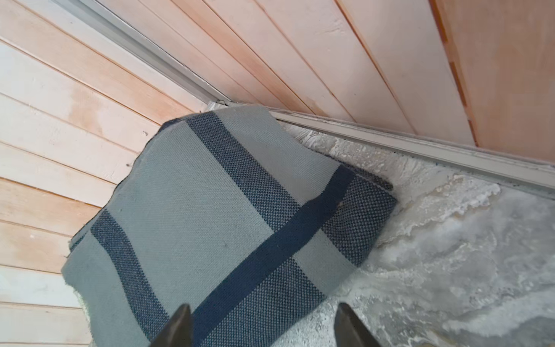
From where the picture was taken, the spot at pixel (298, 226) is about 20.6cm away.
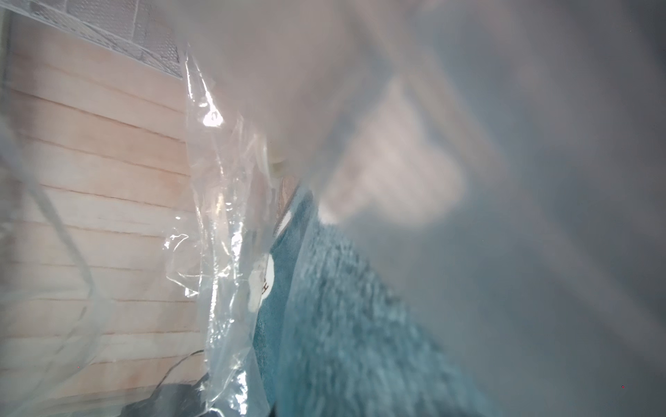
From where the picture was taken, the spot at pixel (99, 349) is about 50.6cm away.
